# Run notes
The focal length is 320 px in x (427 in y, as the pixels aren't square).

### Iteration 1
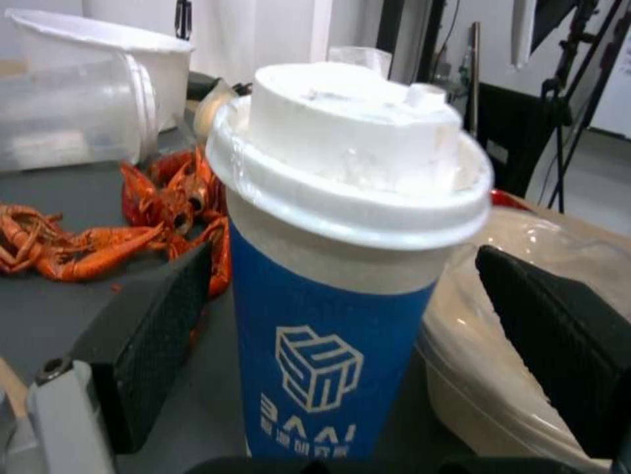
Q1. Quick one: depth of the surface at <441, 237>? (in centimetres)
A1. Roughly 7.6 cm.

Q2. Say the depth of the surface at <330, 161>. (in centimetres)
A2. It's about 7.4 cm away.

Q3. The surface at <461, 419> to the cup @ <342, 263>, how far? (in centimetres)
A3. Roughly 12.5 cm.


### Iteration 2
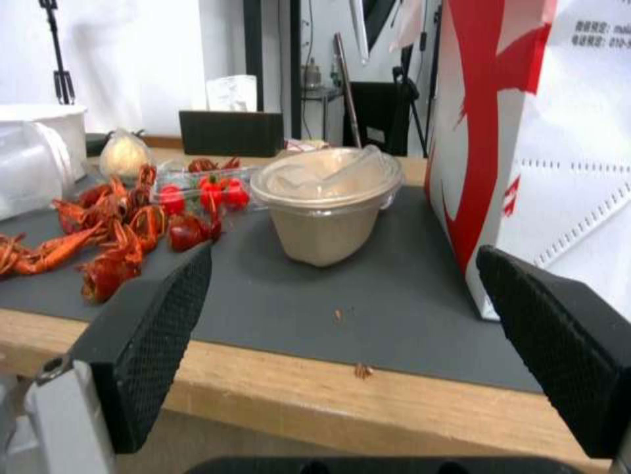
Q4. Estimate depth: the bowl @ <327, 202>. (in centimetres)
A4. It's about 26.6 cm away.


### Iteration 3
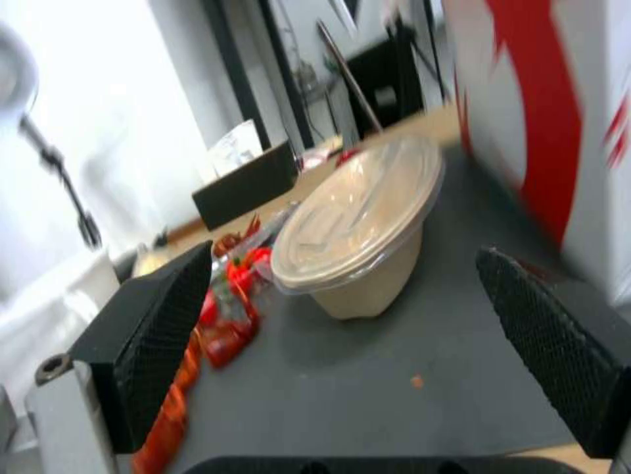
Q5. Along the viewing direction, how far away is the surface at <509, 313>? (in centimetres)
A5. It's roughly 10.5 cm from the lens.

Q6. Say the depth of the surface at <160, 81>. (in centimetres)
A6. Estimated at 77.0 cm.


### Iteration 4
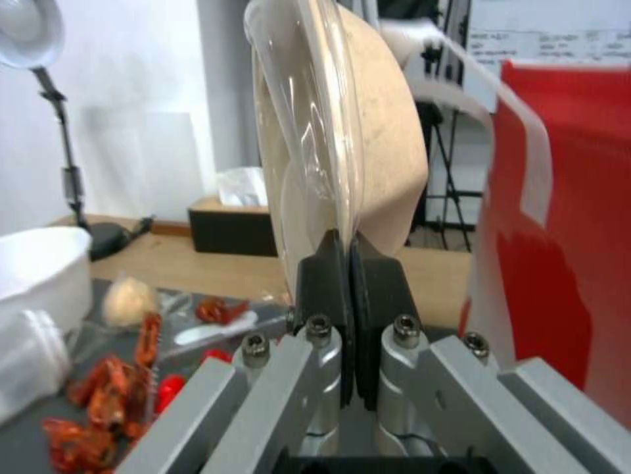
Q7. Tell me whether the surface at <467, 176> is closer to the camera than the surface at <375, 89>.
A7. no


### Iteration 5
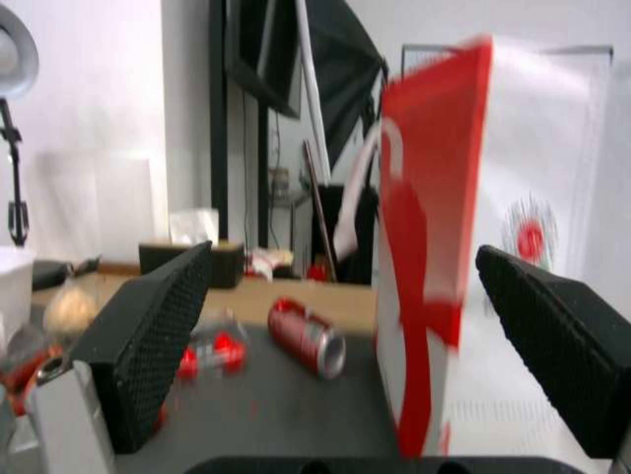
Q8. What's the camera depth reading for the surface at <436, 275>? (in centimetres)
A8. That's 23.3 cm.


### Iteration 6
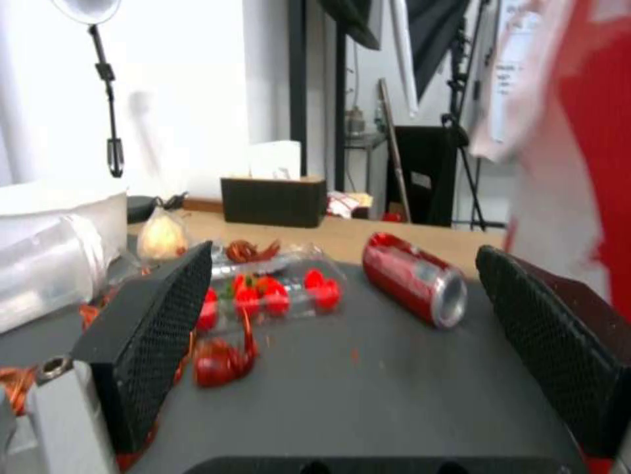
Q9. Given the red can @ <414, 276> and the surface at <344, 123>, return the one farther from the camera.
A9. The surface at <344, 123> is further.

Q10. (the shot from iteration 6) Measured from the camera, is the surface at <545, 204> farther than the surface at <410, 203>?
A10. no

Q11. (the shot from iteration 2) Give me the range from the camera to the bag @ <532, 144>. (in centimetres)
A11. Roughly 20.8 cm.

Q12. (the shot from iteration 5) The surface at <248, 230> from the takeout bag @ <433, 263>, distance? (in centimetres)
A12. approx 120.5 cm

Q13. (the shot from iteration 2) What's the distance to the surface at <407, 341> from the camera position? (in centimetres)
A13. 22.9 cm.

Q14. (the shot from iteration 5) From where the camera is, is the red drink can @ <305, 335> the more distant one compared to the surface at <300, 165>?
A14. no

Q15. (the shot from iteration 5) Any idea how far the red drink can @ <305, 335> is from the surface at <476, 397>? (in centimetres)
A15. Just about 27.6 cm.

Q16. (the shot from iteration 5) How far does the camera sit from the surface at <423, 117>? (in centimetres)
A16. Estimated at 25.2 cm.

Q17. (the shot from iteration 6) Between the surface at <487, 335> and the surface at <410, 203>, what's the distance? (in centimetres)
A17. 235.7 cm

